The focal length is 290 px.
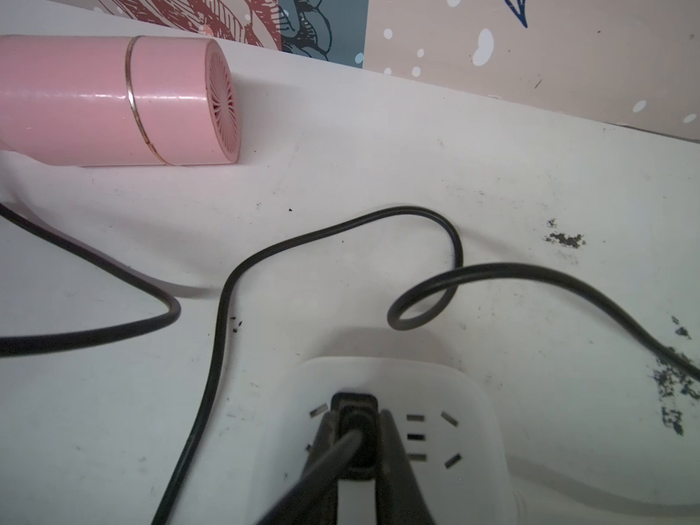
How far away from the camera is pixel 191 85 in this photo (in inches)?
6.26

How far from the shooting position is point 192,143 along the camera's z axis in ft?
0.57

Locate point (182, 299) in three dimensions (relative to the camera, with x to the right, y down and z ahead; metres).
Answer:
(-0.094, 0.019, 0.167)

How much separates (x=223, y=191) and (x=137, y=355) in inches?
4.12

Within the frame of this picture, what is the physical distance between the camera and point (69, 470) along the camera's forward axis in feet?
0.43

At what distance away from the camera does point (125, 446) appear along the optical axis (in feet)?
0.45

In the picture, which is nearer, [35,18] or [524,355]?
[524,355]

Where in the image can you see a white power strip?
(397, 382)

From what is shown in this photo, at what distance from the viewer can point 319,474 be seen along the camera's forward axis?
68mm

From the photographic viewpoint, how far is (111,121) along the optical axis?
0.16 metres

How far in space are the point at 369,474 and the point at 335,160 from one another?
0.19 meters

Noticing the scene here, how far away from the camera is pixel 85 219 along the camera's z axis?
186mm

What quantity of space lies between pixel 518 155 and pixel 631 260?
10.7 cm

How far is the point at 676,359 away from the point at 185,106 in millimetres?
296

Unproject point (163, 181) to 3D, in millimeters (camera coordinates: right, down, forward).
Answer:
(-127, -52, 204)

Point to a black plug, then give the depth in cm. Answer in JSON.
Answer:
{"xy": [354, 411], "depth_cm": 9.4}

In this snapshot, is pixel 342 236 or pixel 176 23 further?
pixel 176 23

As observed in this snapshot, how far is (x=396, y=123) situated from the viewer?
0.807 ft

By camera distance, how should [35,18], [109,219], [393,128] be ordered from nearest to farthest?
[109,219] → [393,128] → [35,18]
